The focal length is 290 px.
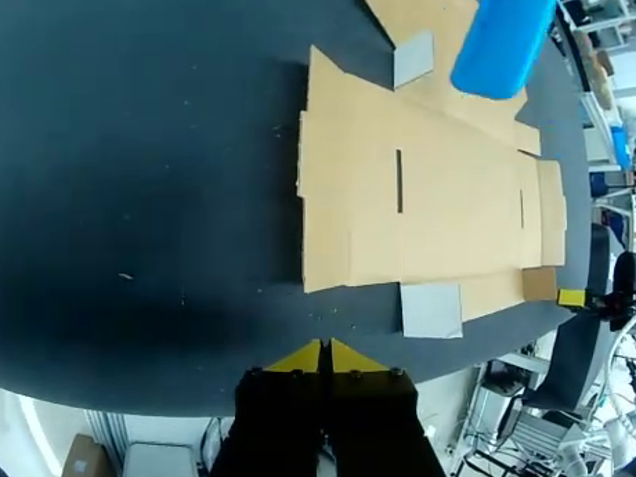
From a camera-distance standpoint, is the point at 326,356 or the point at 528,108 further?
the point at 528,108

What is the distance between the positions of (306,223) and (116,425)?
102.9cm

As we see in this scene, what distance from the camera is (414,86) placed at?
201 millimetres

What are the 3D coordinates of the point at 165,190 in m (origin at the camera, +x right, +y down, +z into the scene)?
(-0.077, -0.024, 0.131)

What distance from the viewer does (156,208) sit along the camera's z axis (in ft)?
0.425

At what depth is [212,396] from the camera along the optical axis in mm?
141

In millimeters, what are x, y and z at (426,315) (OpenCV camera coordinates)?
(69, 49, 172)

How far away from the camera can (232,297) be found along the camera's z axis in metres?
0.147

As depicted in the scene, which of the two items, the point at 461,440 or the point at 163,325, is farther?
the point at 461,440

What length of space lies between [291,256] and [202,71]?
0.119 meters

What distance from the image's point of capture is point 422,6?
211 mm

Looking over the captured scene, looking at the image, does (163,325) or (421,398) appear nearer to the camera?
(163,325)

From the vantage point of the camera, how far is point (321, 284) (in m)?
0.150

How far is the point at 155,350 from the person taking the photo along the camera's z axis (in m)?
0.129

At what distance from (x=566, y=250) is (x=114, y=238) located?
572 millimetres

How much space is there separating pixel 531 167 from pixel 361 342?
30.8 centimetres

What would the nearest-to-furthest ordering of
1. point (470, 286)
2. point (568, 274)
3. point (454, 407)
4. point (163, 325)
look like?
point (163, 325), point (470, 286), point (568, 274), point (454, 407)

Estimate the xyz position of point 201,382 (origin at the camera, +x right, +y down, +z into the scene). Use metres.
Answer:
(-0.066, 0.080, 0.139)

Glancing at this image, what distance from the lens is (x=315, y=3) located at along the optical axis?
0.534 feet

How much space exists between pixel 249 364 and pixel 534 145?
15.53 inches

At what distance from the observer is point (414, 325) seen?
0.590 feet

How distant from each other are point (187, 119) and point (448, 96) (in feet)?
0.702

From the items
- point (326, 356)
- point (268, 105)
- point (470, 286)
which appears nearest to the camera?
point (326, 356)
